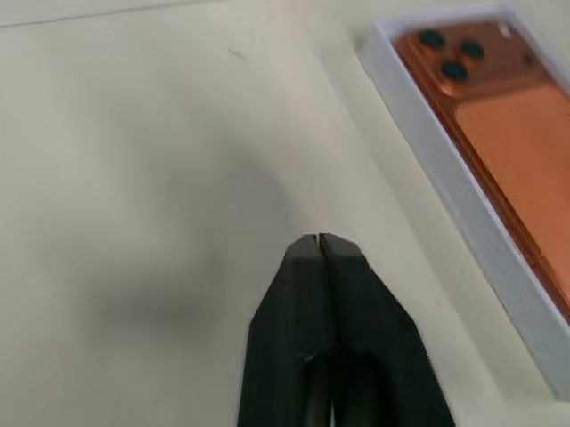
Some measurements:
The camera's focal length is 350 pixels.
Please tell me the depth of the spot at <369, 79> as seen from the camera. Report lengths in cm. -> Depth: 17.6 cm.
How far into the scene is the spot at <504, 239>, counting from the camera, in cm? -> 13.5 cm from the camera.
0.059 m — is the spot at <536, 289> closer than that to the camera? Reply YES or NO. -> NO
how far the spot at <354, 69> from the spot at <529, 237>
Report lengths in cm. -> I get 11.1 cm.
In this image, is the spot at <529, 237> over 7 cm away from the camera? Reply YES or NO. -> YES
